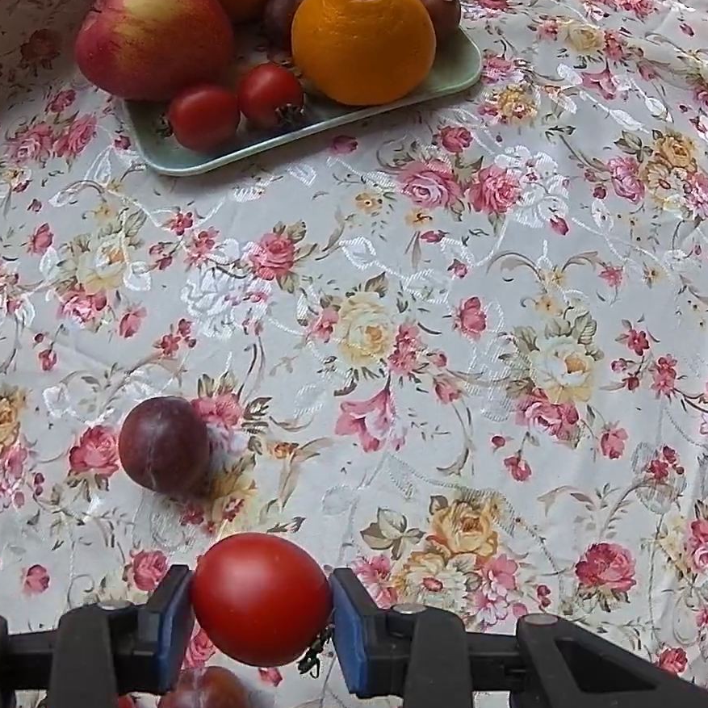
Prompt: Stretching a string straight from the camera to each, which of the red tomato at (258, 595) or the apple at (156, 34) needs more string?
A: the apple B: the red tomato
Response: A

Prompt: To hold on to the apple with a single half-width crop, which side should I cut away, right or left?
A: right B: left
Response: A

